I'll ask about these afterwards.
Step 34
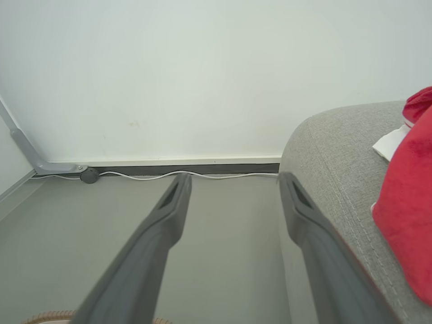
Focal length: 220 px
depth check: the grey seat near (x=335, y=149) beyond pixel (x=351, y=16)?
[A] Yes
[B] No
B

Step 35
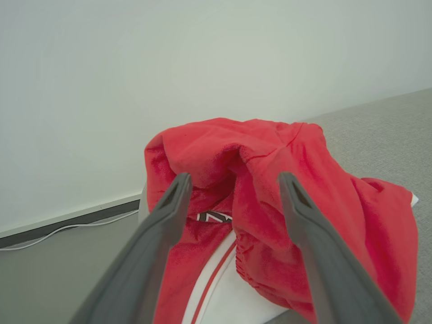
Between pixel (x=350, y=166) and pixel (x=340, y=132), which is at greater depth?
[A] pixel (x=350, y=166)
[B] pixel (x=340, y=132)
B

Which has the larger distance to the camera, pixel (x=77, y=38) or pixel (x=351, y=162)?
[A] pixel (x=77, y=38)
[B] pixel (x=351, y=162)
A

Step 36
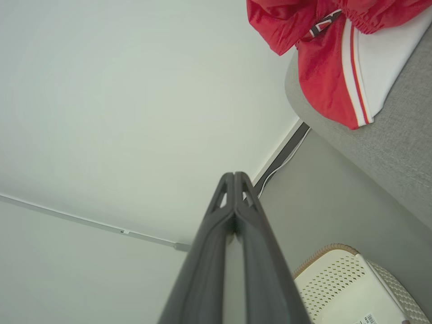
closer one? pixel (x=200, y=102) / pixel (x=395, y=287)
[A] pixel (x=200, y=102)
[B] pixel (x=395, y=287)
B

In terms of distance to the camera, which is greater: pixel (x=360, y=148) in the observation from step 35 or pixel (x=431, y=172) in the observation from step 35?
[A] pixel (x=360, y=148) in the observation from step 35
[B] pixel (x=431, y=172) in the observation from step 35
A

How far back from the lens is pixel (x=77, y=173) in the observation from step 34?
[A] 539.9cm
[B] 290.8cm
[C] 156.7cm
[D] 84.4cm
D

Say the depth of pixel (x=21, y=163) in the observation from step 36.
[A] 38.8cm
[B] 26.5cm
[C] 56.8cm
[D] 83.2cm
D

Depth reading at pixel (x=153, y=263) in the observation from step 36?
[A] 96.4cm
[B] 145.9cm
A

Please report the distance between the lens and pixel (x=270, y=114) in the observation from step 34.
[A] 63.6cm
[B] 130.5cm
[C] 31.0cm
A

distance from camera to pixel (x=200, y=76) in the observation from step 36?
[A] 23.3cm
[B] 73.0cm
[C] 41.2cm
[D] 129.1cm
B

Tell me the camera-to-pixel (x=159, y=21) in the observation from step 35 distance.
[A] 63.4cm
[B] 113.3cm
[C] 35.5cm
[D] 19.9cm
C

